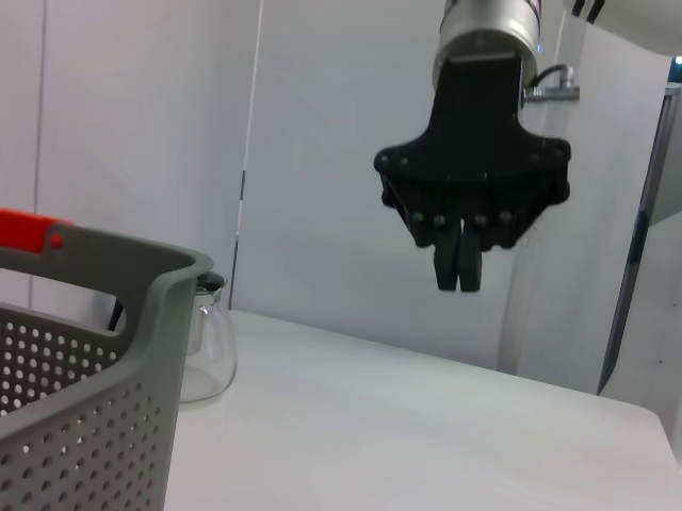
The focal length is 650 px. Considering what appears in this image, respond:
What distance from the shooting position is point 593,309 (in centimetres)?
91.3

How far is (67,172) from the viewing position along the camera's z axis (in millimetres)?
602

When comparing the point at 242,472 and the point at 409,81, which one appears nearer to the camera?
the point at 242,472

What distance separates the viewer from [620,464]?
606 millimetres

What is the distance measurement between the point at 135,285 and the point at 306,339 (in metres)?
0.46

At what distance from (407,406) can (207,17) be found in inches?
20.19

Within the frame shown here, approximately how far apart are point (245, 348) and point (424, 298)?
250 millimetres

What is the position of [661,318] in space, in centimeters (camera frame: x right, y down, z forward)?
(75.3, 13.7, 151.0)

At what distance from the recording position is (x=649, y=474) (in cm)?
59.4

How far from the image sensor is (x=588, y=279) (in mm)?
893

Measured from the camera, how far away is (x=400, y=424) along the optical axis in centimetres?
62.3

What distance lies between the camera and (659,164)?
1.46 m

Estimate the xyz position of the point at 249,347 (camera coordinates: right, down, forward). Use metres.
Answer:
(-0.100, 0.106, 0.775)

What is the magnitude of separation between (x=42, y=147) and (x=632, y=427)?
2.123 feet

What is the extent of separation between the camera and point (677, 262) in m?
1.48

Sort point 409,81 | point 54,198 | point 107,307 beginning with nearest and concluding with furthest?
1. point 54,198
2. point 107,307
3. point 409,81

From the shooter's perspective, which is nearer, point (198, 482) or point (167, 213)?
point (198, 482)

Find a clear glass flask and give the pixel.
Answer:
[205,345]
